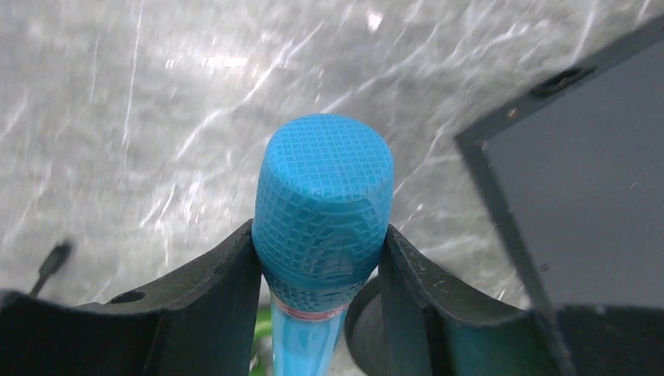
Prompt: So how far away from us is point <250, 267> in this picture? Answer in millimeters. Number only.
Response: 119

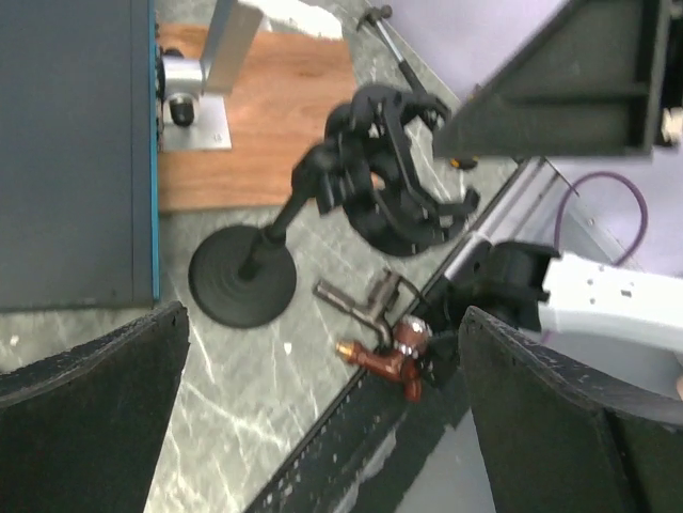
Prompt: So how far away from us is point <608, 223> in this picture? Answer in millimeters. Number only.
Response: 696

